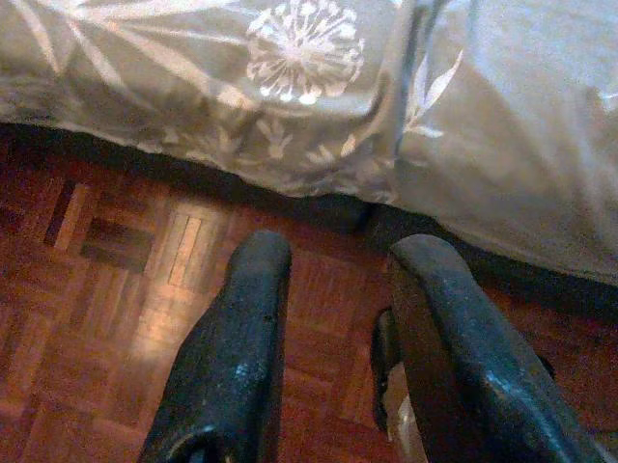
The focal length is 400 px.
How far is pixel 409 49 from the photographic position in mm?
242

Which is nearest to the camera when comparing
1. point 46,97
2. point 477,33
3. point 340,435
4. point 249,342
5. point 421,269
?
point 249,342

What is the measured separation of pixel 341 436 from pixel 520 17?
25.40 inches

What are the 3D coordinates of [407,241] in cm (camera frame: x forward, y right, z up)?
(9.9, 2.4, -0.2)

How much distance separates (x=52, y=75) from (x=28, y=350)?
60.2 centimetres

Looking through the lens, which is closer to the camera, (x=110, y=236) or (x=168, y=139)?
(x=168, y=139)

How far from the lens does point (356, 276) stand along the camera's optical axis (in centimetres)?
68.6

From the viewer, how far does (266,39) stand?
0.252 meters

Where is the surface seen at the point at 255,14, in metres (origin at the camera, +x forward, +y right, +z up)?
(0.251, -0.037, 0.144)

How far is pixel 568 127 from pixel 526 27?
6.7 centimetres

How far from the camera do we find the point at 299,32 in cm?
24.9

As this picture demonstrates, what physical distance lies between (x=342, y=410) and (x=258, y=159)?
511 millimetres

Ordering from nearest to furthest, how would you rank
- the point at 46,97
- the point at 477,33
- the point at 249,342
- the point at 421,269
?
1. the point at 249,342
2. the point at 421,269
3. the point at 477,33
4. the point at 46,97

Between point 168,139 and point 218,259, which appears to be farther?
point 218,259

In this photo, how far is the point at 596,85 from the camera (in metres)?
0.229

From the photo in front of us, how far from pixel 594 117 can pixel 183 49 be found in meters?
0.264

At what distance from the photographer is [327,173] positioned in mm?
306

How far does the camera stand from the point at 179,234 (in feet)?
2.307

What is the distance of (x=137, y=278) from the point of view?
2.296ft

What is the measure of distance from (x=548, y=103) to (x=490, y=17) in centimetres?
6.5

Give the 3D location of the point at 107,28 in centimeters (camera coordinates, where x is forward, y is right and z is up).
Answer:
(26.5, -14.1, 14.4)

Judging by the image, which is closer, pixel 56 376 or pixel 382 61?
pixel 382 61

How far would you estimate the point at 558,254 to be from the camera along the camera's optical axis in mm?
330
